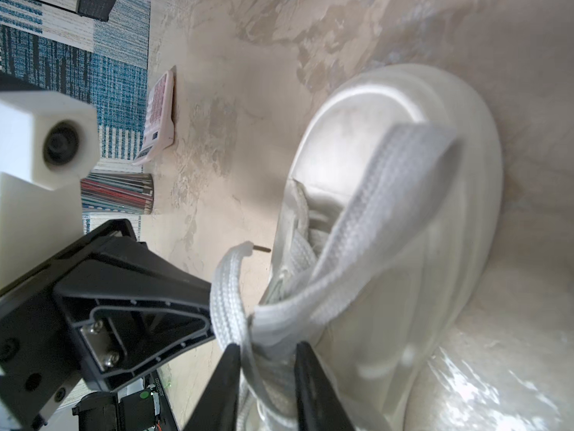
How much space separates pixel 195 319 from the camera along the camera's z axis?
0.14 meters

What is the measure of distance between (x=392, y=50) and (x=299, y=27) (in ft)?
0.28

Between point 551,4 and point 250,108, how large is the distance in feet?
0.65

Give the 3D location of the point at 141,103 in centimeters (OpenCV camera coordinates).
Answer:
(-36.4, -26.1, 61.7)

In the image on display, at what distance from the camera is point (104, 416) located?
41.9cm

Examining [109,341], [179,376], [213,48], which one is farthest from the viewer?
[179,376]

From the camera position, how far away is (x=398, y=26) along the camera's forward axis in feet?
0.47

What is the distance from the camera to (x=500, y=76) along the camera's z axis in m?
0.11

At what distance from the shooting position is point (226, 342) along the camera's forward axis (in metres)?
0.09

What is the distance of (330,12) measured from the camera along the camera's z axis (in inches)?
6.88

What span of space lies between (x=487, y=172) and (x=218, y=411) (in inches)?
4.39

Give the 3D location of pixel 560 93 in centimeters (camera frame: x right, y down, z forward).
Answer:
(9.7, -4.1, 10.0)

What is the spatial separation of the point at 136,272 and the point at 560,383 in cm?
18.0

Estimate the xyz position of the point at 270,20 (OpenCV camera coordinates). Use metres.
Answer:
(-0.014, -0.158, 0.222)

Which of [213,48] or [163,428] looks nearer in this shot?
[213,48]

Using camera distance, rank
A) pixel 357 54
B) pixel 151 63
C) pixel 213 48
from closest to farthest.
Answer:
1. pixel 357 54
2. pixel 213 48
3. pixel 151 63

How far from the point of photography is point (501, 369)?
0.11m

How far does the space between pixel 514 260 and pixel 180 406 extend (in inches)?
19.22

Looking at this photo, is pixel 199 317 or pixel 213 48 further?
pixel 213 48

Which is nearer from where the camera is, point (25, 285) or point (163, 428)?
point (25, 285)

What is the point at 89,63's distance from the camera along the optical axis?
0.53 m

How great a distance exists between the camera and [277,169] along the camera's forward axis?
0.718 ft

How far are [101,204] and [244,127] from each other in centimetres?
38.1
